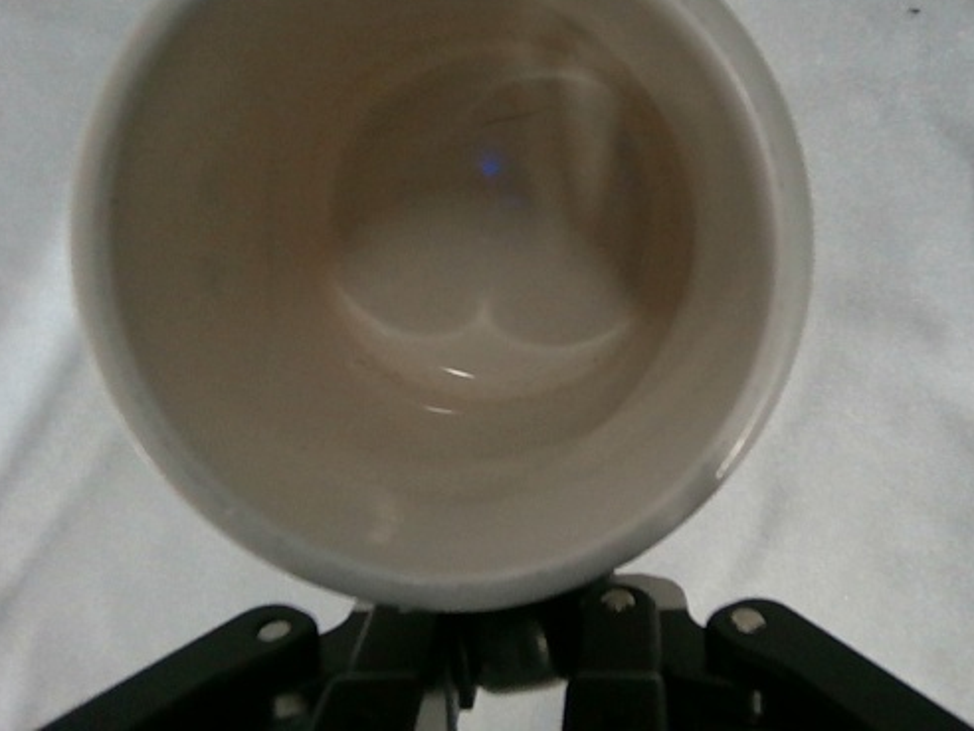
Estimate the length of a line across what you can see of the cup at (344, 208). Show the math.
Actual size ≈ 15.8 cm
Opposite edges: (91, 124), (792, 358)
Size in the image = √((792 − 91)² + (358 − 124)²) = 739 px
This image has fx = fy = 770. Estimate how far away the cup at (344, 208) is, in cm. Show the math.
Depth = focal length × actual size ÷ size in the image = 770 × 15.8 ÷ 739 = 16.5 cm
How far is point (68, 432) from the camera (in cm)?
22.7
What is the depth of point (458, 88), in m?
0.175
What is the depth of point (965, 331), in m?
0.223
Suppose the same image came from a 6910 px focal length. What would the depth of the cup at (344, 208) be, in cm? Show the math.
Depth = focal length × actual size ÷ size in the image = 6910 × 15.8 ÷ 739 = 147.7 cm
